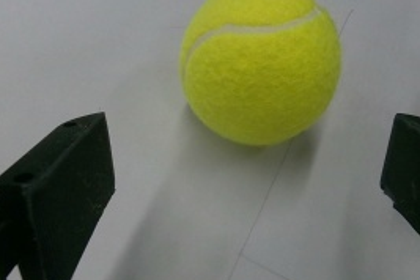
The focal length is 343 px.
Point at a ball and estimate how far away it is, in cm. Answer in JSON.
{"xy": [263, 60], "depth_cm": 11.5}
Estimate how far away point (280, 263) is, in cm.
14.2
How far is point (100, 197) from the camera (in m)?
0.094
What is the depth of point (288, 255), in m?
0.144
